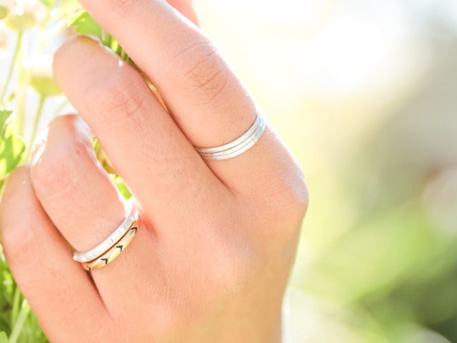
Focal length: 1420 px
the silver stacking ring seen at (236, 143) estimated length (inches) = 0.6
